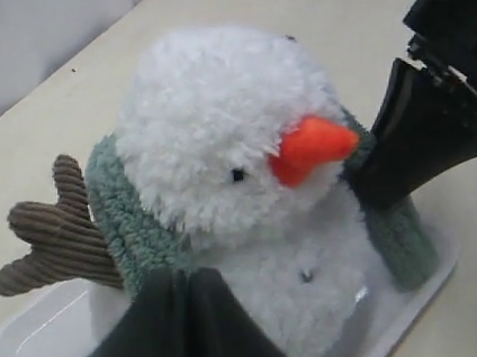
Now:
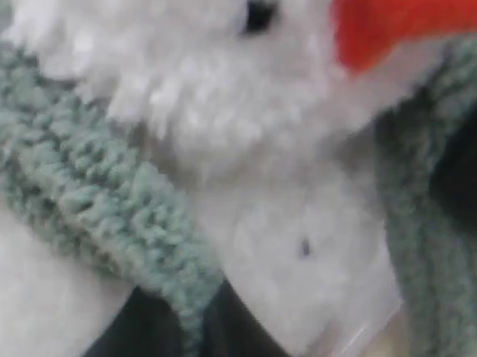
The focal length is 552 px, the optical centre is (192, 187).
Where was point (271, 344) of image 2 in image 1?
on the gripper
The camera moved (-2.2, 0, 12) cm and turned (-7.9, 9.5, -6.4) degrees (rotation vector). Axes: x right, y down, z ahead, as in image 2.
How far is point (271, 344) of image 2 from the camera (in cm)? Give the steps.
Same point in image 1: it moves with the camera, so can't triangulate
Depth by eye ≈ 8.7 cm
